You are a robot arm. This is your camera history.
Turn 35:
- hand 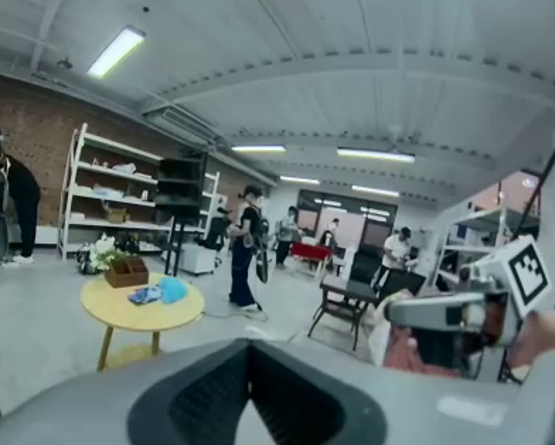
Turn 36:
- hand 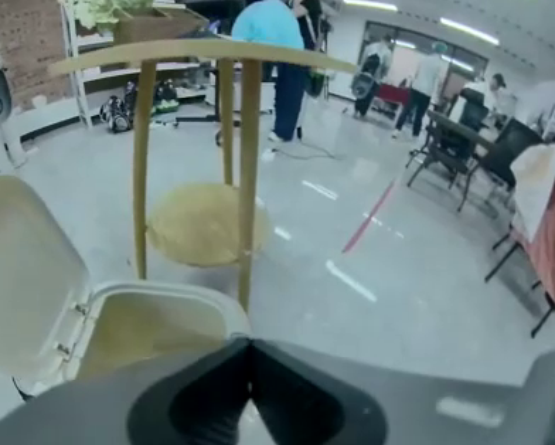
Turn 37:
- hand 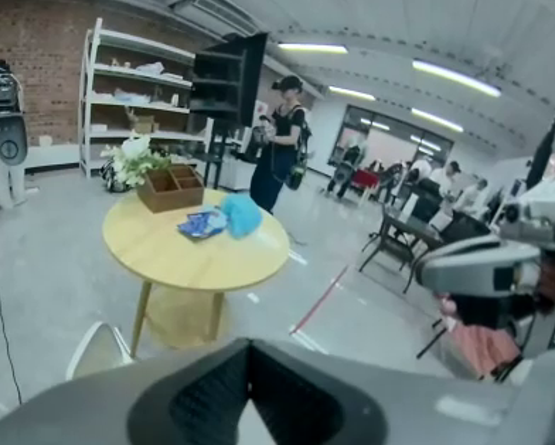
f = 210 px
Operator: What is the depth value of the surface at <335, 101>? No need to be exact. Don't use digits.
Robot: Five hundred sixty-eight centimetres
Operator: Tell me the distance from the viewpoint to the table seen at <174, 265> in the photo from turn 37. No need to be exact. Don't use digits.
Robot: Forty-five centimetres
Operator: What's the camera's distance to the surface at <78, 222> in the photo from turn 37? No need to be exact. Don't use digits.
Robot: One hundred forty centimetres
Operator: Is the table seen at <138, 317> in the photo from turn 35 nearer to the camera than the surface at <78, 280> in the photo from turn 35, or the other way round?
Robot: The table seen at <138, 317> in the photo from turn 35
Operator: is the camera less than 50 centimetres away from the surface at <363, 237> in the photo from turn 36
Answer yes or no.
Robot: No
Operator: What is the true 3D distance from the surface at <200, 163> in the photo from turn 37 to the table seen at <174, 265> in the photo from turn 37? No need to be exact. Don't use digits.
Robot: Three hundred fifty centimetres
